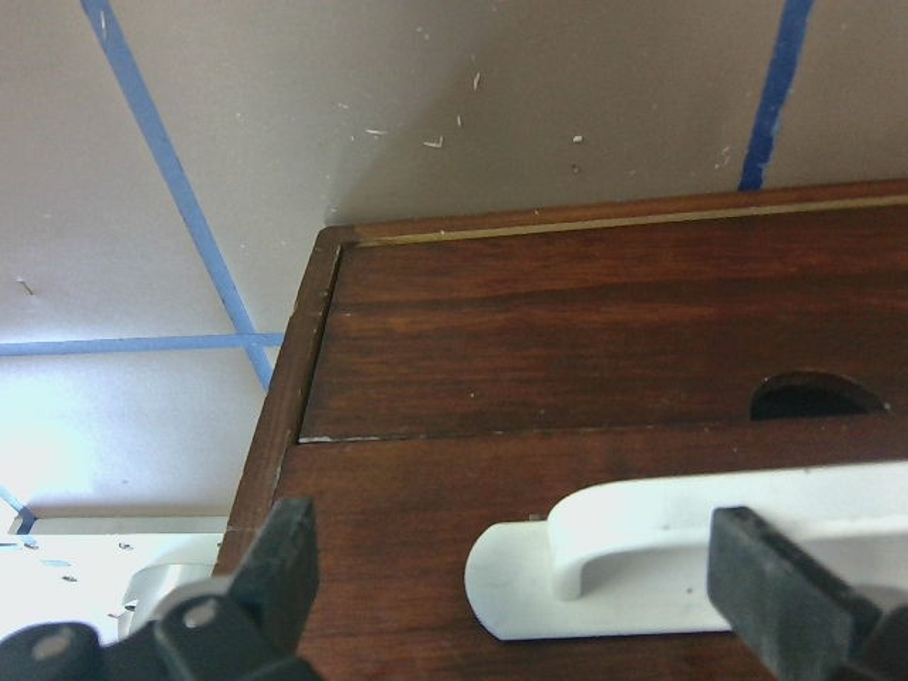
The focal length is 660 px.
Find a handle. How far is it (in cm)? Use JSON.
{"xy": [681, 561], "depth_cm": 15.7}
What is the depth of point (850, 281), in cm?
23.8
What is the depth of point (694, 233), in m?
0.262
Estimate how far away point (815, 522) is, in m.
0.155
